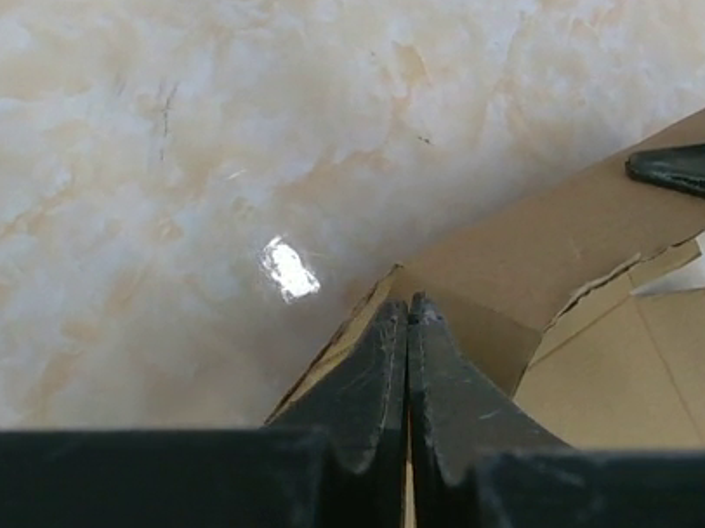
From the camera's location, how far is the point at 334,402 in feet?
0.296

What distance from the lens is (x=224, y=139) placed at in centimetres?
27.0

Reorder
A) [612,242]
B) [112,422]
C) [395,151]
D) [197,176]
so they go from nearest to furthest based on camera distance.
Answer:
[612,242] → [112,422] → [197,176] → [395,151]

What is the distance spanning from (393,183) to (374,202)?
0.013 m

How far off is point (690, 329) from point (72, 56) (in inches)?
11.75

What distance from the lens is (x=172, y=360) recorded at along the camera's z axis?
24.9cm

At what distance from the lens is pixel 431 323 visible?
126mm

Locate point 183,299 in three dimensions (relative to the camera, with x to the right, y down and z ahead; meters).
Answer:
(-0.062, 0.013, 0.254)

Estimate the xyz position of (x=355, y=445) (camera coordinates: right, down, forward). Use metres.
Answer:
(0.000, 0.020, 0.075)

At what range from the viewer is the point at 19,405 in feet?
0.753

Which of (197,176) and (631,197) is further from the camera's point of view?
(197,176)

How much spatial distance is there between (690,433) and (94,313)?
26.7 cm

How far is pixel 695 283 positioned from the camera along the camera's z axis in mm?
353

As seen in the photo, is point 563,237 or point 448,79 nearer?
point 563,237

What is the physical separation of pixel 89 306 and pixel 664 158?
0.196 m

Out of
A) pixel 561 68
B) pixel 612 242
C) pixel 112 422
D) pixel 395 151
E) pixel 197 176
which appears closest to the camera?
pixel 612 242

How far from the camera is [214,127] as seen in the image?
0.884ft

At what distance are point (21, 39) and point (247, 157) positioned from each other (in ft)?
0.294

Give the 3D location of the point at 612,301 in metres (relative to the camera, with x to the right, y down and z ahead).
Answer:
(0.122, 0.018, 0.311)

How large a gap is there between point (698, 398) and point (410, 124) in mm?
191

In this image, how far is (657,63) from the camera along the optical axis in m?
0.374

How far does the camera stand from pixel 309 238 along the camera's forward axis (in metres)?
0.276

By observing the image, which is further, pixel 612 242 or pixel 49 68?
pixel 49 68
